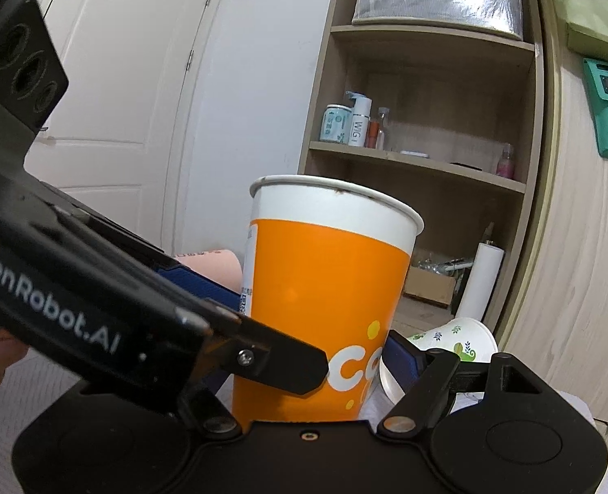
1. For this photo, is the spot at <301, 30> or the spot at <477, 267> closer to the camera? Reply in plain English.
The spot at <477, 267>, by the look of it.
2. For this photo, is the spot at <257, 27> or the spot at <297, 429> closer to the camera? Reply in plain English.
The spot at <297, 429>, by the look of it.
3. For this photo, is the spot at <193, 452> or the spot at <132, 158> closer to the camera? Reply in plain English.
The spot at <193, 452>, by the look of it.
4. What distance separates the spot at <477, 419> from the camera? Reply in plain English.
Depth: 4.9 cm.
